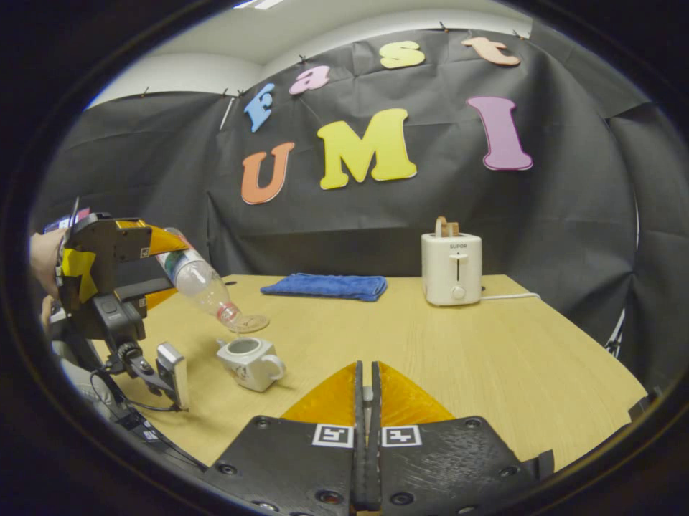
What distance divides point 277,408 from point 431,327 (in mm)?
294

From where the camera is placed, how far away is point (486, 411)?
0.142 m

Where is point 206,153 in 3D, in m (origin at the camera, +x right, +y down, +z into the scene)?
(-0.860, -0.717, 1.059)

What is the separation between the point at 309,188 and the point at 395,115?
0.446 meters

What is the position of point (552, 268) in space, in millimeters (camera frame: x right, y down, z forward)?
(595, 29, 453)

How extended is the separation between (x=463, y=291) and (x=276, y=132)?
1095mm

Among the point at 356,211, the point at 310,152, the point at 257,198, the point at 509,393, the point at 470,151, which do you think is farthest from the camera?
the point at 257,198

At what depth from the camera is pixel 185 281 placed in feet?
0.765

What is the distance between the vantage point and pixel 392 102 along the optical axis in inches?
24.73

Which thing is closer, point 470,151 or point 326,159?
point 470,151

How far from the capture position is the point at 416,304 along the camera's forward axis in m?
0.495

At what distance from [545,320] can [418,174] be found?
56.7 cm

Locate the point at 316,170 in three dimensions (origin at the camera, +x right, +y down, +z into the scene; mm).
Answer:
(-117, -383, 827)

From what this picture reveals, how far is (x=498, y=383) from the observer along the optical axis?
0.589ft

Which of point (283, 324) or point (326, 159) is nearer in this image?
point (283, 324)

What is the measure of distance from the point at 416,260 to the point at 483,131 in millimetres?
510

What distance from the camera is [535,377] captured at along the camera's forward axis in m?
0.161

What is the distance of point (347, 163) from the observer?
2.487 ft

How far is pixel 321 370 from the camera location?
275 mm

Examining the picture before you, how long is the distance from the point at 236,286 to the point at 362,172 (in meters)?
0.656

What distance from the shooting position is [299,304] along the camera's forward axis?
56.7 cm

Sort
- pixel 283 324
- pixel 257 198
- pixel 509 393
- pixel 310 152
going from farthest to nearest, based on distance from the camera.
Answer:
pixel 257 198, pixel 310 152, pixel 283 324, pixel 509 393

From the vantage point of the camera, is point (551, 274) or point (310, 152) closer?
point (551, 274)
